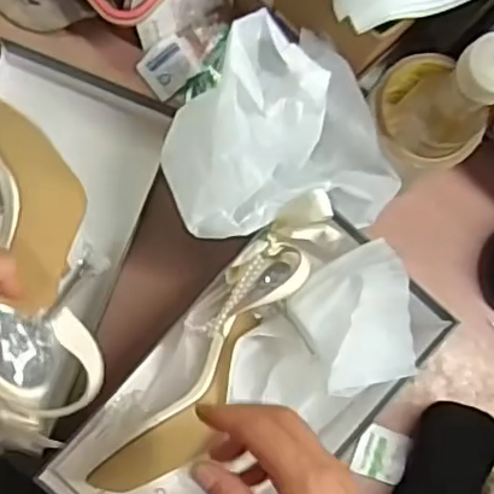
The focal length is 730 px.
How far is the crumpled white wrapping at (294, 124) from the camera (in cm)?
53.7
